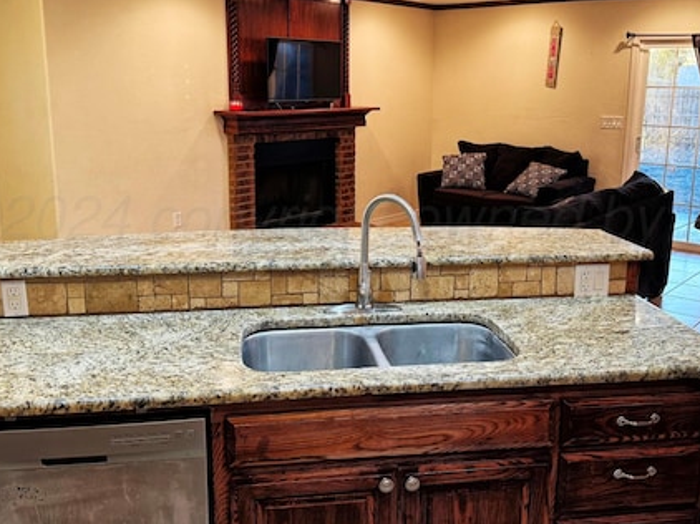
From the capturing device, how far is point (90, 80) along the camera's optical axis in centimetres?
517

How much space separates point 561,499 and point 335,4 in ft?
19.2

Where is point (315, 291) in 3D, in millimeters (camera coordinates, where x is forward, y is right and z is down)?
(2290, -104, 88)

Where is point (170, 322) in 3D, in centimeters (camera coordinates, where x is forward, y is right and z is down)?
(214, -51, 17)

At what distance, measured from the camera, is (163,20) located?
5514 mm

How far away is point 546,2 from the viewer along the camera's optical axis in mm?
7272

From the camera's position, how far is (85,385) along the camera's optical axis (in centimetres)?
170

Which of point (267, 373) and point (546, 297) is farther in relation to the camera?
point (546, 297)

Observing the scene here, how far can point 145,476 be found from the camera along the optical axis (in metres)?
1.70

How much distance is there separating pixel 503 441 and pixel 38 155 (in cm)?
435

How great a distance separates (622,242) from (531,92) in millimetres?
5405

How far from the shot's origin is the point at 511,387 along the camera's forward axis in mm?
1759

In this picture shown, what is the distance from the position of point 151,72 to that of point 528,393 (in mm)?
4532

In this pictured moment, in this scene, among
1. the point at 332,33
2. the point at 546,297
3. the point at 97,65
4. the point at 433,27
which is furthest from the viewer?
the point at 433,27

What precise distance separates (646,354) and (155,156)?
14.8ft

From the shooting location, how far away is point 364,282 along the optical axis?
2208mm

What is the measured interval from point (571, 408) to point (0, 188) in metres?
5.01

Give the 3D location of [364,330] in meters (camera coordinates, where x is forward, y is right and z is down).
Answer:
(2.17, 0.04, 0.20)

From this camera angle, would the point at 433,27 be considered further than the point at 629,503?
Yes

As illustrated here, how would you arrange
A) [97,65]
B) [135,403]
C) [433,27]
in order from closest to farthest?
[135,403] → [97,65] → [433,27]

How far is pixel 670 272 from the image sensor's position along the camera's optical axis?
6223 mm

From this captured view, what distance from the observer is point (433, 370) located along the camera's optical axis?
1799 millimetres

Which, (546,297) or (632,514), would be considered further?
(546,297)
